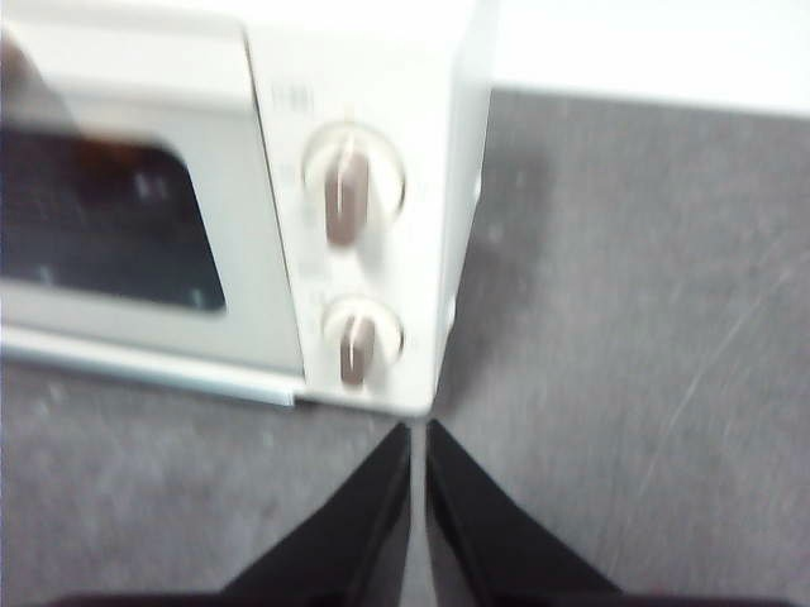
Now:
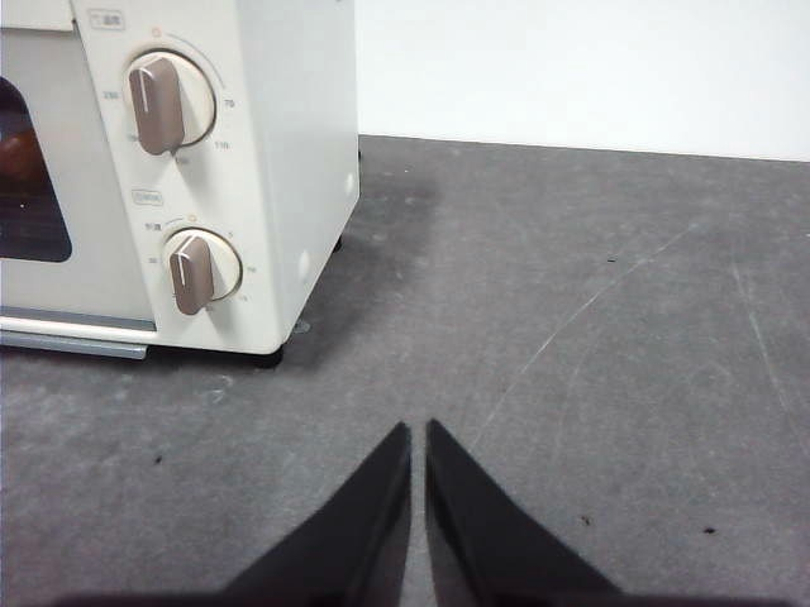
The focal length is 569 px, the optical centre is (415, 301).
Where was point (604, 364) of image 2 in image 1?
[757, 419]
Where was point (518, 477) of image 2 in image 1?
[680, 564]
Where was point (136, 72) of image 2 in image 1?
[333, 180]
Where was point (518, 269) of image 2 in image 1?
[651, 283]
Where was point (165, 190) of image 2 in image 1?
[335, 268]
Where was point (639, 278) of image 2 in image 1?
[786, 300]
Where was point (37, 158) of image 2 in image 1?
[196, 227]
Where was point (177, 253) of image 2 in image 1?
[349, 342]
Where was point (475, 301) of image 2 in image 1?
[609, 326]
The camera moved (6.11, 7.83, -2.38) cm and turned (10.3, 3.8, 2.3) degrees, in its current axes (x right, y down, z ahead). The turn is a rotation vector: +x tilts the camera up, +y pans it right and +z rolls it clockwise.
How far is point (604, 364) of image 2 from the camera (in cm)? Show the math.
Match in image 1: (757, 419)
Lens distortion: small
Corrected for the turn = (757, 419) rotated by (-10.3, -3.8, -2.3) degrees = (730, 511)
Parallax in y = 511 − 364 = 147 px
Pixels from centre = 511 − 301 = 210 px
Depth = (focal length × move down − pixels from centre × move ahead) / parallax = (569 × 7.83 − 210 × (-2.38)) / 147 = (4455.27 − (-499.8)) / 147 = 4955.07 / 147 = 33.7 cm
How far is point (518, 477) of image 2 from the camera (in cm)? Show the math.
Match in image 1: (680, 564)
Lens distortion: small
Corrected for the turn = (680, 564) rotated by (-10.3, -3.8, -2.3) degrees = (673, 679)
Parallax in y = 679 − 477 = 202 px
Pixels from centre = 679 − 301 = 378 px
Depth = (focal length × move down − pixels from centre × move ahead) / parallax = (569 × 7.83 − 378 × (-2.38)) / 202 = (4455.27 − (-899.64)) / 202 = 5354.91 / 202 = 26.5 cm
